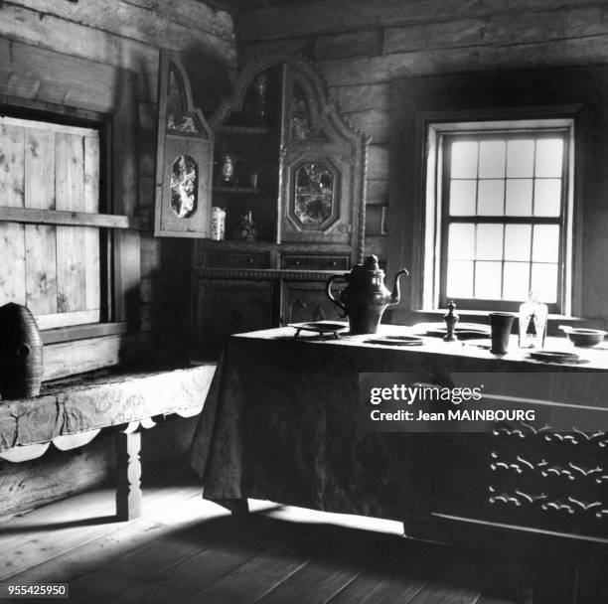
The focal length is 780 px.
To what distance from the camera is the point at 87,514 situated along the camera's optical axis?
13.6 feet

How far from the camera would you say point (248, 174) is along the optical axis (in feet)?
17.4

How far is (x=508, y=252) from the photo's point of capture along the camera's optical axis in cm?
512

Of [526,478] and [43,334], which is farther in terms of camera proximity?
[43,334]

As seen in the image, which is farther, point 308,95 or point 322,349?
point 308,95

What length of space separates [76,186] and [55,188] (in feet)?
0.53

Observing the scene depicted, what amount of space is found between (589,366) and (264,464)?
1.54 meters

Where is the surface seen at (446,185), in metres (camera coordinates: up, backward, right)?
(0.78, -5.20, 0.95)

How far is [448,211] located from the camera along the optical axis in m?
5.22

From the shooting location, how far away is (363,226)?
5012mm

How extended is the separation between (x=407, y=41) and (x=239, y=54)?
1.25m

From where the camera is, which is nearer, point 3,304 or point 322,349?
point 322,349

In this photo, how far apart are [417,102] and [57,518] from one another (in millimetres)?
3286

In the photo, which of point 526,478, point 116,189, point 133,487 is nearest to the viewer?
point 526,478

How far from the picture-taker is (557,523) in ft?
10.1

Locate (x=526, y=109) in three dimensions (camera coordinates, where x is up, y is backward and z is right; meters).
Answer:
(1.16, -4.70, 1.34)

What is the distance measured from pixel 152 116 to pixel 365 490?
2.83 meters

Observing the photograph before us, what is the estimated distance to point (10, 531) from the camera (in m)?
3.85

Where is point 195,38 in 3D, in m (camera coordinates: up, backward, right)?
(1.78, -5.24, -0.73)

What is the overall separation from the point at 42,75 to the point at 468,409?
2.86 meters

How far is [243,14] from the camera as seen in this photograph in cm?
551

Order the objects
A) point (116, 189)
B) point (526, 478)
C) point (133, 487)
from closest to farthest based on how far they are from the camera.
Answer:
point (526, 478), point (133, 487), point (116, 189)

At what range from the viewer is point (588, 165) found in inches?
182
